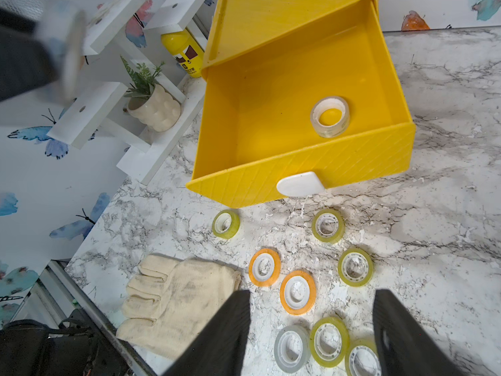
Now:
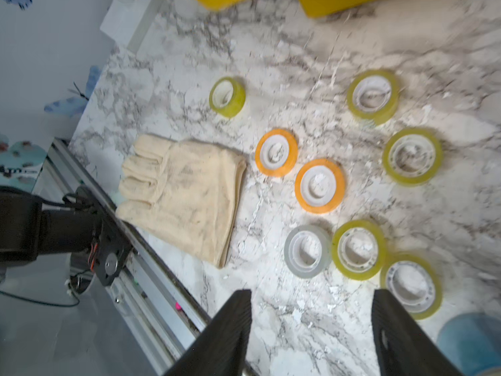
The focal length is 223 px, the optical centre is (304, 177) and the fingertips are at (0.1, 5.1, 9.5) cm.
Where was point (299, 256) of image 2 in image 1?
[286, 353]
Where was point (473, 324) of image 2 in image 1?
out of view
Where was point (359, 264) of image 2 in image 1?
[330, 353]
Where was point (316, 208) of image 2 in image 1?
[296, 310]
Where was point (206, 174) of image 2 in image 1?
[207, 288]
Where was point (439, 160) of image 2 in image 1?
[372, 268]
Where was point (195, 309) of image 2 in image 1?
out of view
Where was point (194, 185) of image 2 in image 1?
[196, 298]
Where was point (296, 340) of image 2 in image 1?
out of view
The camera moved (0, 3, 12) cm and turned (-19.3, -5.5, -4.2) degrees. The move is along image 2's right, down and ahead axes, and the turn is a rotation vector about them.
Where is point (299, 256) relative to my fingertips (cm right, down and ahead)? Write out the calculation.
Match in image 1: (286, 353)
Lens distortion: small
Without the rotation = (286, 353) rotated by (19.3, 5.5, 4.2) degrees = (301, 253)
Shift in y = 253 − 256 = -3 px, too small to triangulate
Estimated depth ≈ 23.1 cm
Right of the camera ≈ -0.5 cm
Down from the camera ≈ 7.6 cm
From the fingertips = (right, down, depth) − fingertips = (-0.5, 7.6, 23.1) − (0.1, 5.1, 9.5) = (-0.6, 2.5, 13.6) cm
Between the fingers? no
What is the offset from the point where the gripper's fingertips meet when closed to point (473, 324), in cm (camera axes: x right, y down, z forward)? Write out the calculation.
Match in image 1: out of view, so can't triangulate
Estimated depth ≈ 16.1 cm
Right of the camera ≈ 12.2 cm
Down from the camera ≈ 9.9 cm
From the fingertips = (right, down, depth) − fingertips = (12.2, 9.9, 16.1) − (0.1, 5.1, 9.5) = (12.1, 4.8, 6.6) cm
Between the fingers? no
